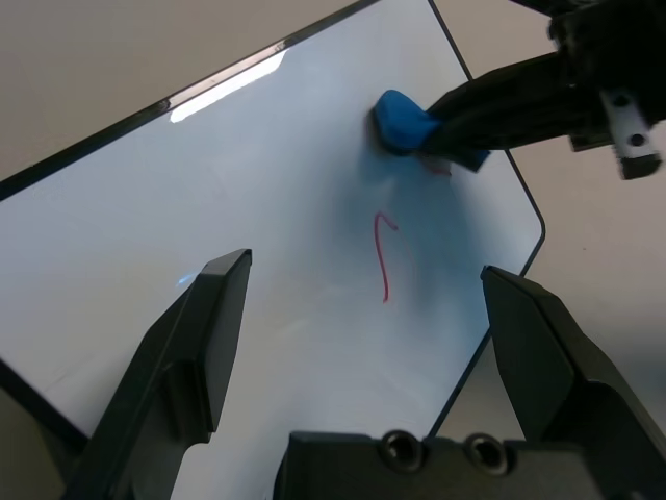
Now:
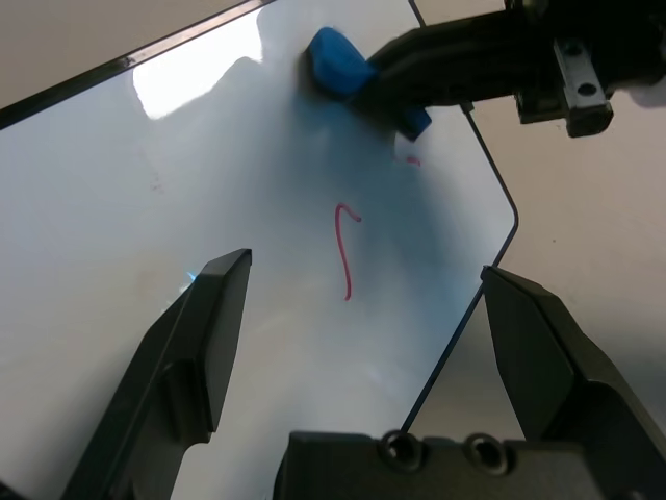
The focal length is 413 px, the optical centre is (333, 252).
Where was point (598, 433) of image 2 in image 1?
on the gripper
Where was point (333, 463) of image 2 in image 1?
on the gripper
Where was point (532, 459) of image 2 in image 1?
on the gripper
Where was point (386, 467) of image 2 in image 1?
on the gripper
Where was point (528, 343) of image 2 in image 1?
on the gripper
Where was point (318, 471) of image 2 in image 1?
on the gripper
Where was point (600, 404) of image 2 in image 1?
on the gripper
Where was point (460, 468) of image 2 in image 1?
on the gripper
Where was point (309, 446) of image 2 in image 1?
on the gripper
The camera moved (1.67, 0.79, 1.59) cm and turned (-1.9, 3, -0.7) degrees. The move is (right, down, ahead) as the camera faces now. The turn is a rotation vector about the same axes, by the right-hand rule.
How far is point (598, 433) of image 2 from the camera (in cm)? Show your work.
Match in image 1: it moves with the camera, so can't triangulate
Depth by eye: about 7.9 cm
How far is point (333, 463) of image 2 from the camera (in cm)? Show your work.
Match in image 1: it moves with the camera, so can't triangulate
Depth by eye: about 5.7 cm
